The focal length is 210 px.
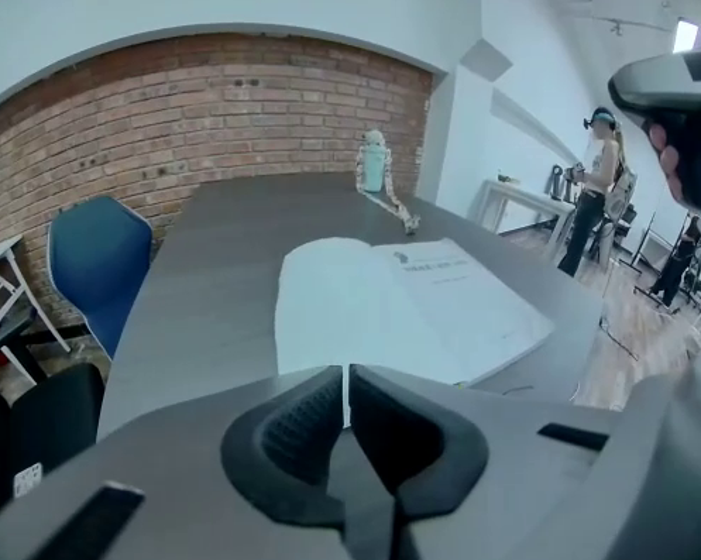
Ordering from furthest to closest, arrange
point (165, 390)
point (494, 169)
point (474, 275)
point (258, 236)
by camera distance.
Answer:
point (494, 169) > point (258, 236) > point (474, 275) > point (165, 390)

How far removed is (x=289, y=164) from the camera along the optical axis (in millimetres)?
1068

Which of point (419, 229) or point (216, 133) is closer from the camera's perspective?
point (419, 229)

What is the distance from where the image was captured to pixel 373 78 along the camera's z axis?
953 mm

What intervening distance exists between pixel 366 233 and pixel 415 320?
0.290 meters

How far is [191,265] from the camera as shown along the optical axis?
0.346 m

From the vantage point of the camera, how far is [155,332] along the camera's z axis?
21.8cm

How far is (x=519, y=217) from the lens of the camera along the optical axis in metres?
2.866

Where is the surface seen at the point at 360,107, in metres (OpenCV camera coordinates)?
(0.067, -1.018, 1.042)

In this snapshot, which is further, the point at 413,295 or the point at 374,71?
the point at 374,71

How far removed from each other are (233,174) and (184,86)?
0.511 meters

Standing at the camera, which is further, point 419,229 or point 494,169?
point 494,169

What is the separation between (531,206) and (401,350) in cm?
231.7

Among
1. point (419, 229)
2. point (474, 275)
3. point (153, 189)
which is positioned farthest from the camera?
point (153, 189)

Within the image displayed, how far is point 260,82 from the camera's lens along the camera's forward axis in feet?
2.445

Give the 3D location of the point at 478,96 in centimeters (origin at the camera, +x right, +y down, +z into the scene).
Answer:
(94.5, -129.0, 109.1)

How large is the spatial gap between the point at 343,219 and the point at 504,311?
0.431 m

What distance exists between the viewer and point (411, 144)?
4.398 ft

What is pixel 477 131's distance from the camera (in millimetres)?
1270

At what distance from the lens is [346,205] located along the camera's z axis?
26.58 inches

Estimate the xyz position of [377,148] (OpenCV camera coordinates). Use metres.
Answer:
(0.107, -0.505, 0.736)

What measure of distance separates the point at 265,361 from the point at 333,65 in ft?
4.538

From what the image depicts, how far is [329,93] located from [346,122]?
0.191 meters
